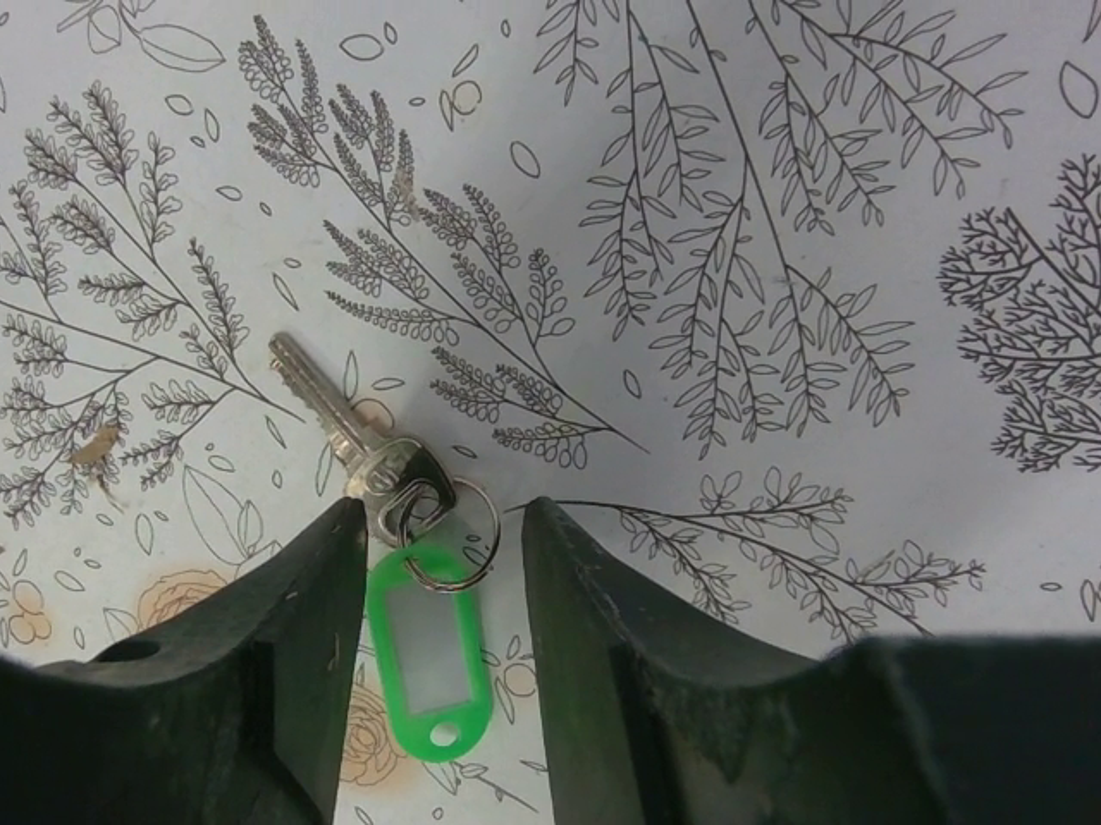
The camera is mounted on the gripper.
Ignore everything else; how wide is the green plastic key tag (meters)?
0.022 m

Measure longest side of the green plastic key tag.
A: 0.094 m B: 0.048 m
B: 0.048 m

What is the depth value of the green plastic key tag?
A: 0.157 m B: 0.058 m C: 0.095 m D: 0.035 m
A: 0.157 m

